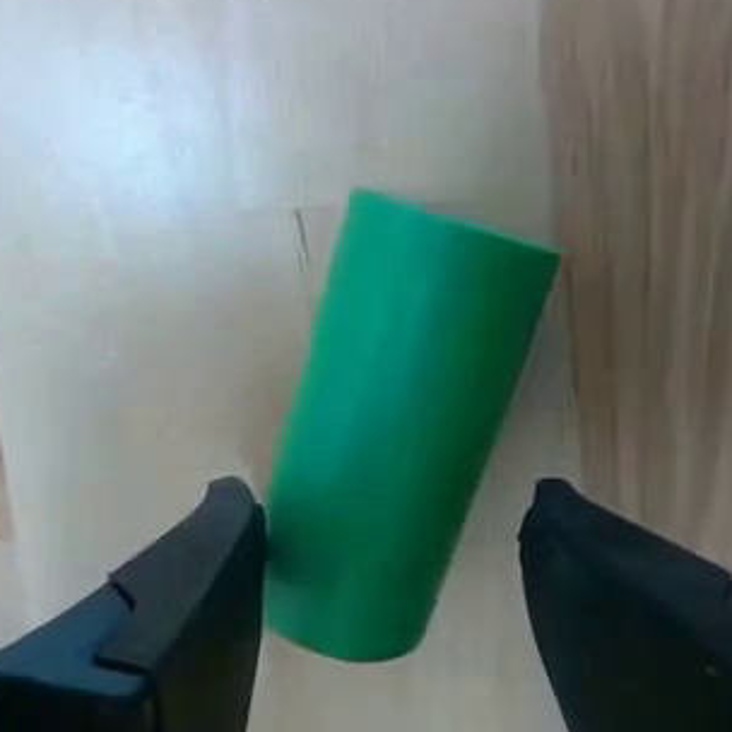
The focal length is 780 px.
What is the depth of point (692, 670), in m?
0.064
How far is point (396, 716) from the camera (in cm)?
14.2
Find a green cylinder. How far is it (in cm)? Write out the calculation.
Location: (403, 422)
Opposite edges: (317, 651), (458, 221)
Size in the image = sqrt((458 - 317)^2 + (651 - 221)^2) = 453 px
True size: about 6.0 cm
Distance = focal length * true size / size in the image = 780 * 6.0 / 453 = 10.3 cm
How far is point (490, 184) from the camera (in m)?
0.116
